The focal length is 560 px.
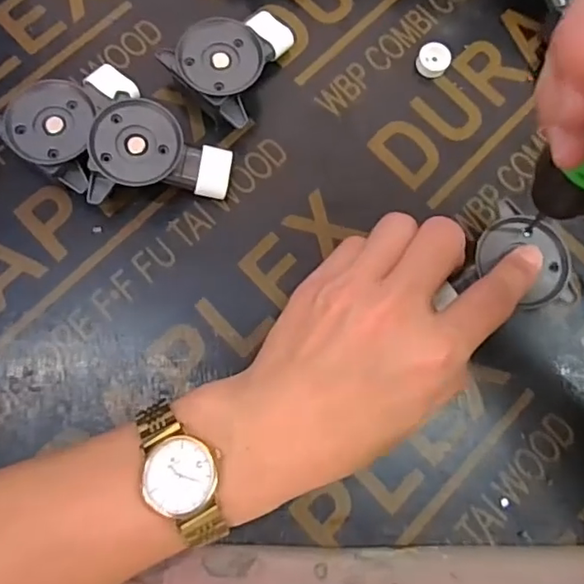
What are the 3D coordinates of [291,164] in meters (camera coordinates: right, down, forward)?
(0.000, -0.068, 0.293)

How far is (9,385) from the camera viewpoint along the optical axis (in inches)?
10.27

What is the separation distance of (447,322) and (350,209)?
0.092m

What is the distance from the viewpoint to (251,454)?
21.7 cm

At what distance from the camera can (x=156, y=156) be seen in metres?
0.261

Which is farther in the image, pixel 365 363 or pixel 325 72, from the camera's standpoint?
pixel 325 72

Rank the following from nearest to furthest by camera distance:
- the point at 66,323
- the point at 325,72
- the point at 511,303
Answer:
the point at 511,303 < the point at 66,323 < the point at 325,72

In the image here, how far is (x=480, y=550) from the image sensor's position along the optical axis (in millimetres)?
267

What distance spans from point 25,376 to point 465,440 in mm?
210

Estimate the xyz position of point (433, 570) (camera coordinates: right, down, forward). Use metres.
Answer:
(0.061, 0.120, 0.257)

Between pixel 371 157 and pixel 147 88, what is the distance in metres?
0.127

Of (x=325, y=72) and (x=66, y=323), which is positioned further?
(x=325, y=72)

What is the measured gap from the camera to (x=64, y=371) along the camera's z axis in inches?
10.41

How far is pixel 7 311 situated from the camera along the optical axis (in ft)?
0.881

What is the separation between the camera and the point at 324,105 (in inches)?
11.81

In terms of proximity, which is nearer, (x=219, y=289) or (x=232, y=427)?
(x=232, y=427)

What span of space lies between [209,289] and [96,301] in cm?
5.5

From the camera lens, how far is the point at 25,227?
0.900ft

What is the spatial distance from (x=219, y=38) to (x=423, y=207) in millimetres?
136

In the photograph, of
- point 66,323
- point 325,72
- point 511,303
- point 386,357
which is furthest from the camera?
point 325,72

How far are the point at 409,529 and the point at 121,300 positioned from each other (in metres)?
0.172

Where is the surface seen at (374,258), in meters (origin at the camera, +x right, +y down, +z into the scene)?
(0.034, -0.015, 0.234)

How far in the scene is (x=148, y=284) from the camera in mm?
276
